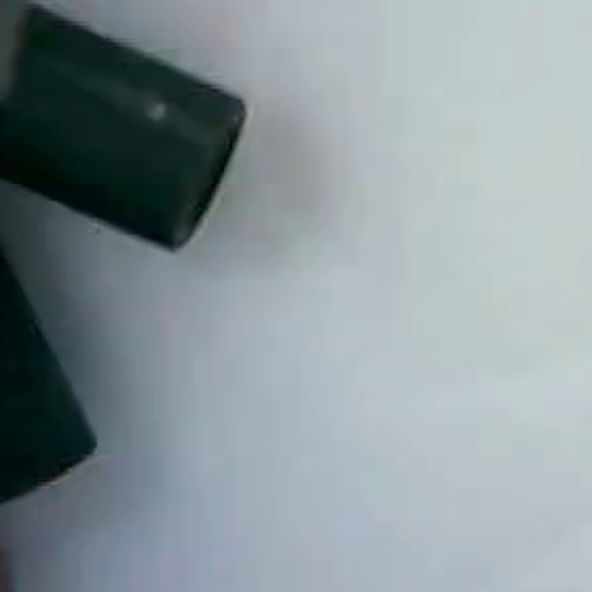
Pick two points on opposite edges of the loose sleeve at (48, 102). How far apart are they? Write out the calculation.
Real span ≈ 3.1 cm
Opposite edges: (13, 182), (83, 25)
Apparent span = √((83 - 13)² + (182 - 25)²) = 172 px
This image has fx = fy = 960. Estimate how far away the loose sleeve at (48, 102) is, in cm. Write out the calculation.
Distance = focal length · real span / apparent span = 960 · 3.1 / 172 = 17.3 cm
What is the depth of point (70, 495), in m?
0.210
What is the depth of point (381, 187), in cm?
21.3
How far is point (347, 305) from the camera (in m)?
0.212
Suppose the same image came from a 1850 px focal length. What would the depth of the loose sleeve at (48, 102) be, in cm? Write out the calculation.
Distance = focal length · real span / apparent span = 1850 · 3.1 / 172 = 33.3 cm
